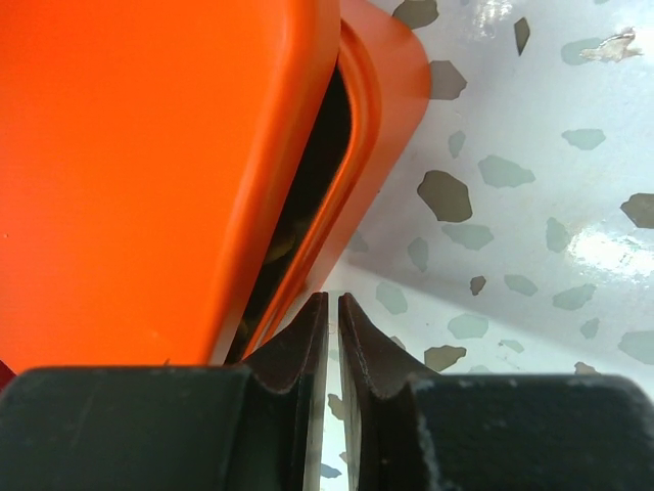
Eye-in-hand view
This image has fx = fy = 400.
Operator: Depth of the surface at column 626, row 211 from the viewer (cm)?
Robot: 12.0 cm
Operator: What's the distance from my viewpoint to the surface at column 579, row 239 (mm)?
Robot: 129 mm
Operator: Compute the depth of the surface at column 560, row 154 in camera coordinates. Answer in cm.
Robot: 12.1 cm
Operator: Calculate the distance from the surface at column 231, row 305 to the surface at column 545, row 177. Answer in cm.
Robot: 10.2 cm
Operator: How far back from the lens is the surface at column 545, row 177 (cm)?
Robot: 12.5 cm
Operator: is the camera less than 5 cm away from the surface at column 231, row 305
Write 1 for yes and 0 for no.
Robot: 0
